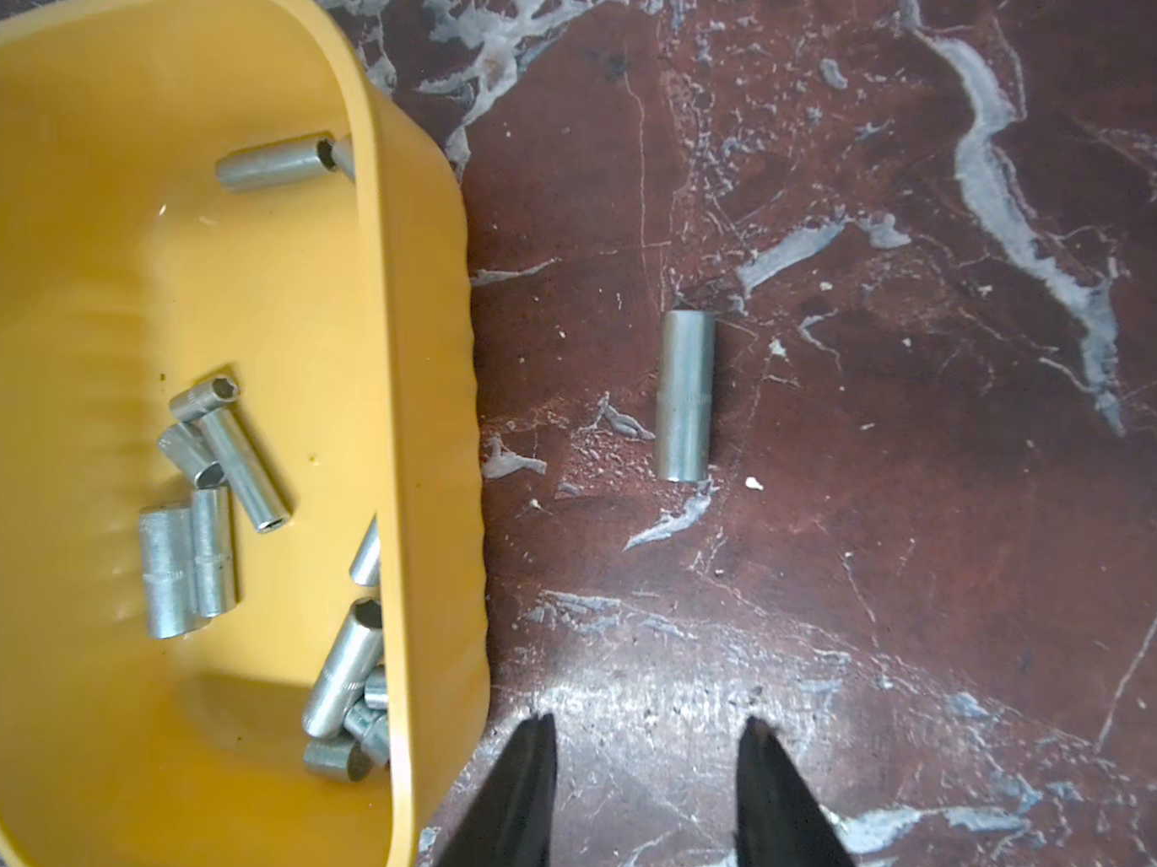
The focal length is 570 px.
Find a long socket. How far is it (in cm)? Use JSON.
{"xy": [222, 429], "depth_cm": 21.5}
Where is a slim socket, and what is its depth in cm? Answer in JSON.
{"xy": [210, 500], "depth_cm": 21.9}
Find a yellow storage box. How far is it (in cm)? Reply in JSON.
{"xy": [104, 278], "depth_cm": 21.3}
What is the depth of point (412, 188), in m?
0.152
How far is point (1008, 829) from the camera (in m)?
0.169
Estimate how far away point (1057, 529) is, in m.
0.162
